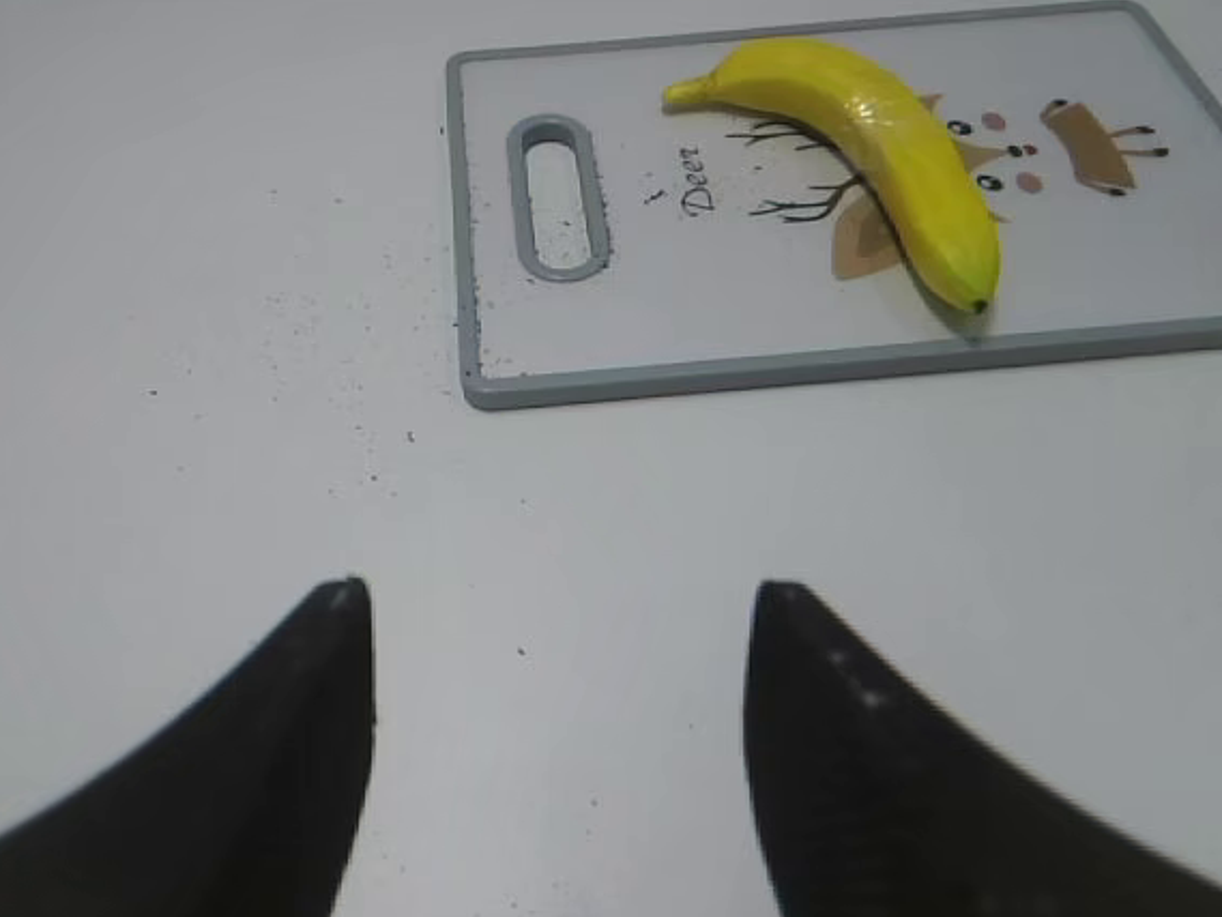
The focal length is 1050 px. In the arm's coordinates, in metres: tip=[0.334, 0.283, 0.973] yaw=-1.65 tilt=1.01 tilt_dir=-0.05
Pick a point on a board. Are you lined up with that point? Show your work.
Board: at (707, 359)
Where the gripper would land, going straight down: below the picture
Offset right in the picture ≈ 0.052 m
Offset up in the picture ≈ 0.215 m
Picture right, in the arm's axes = (cos(yaw), sin(yaw)) = (cos(-1.65), sin(-1.65)) = (-0.079, -0.997)
Picture up, in the arm's axes = (-sin(yaw), cos(yaw)) = (0.997, -0.079)
Move = offset right * picture right + offset up * picture up = 0.052 * (-0.079, -0.997) + 0.215 * (0.997, -0.079) = (0.210, -0.069) m
New position = tip + move = (0.334, 0.283) + (0.210, -0.069) = (0.544, 0.214) m
Length of the move = sqrt(0.210^2 + (-0.069)^2) = 0.221 m
Lined up (within 0.02 m)? 0.221 >= 0.02, so no
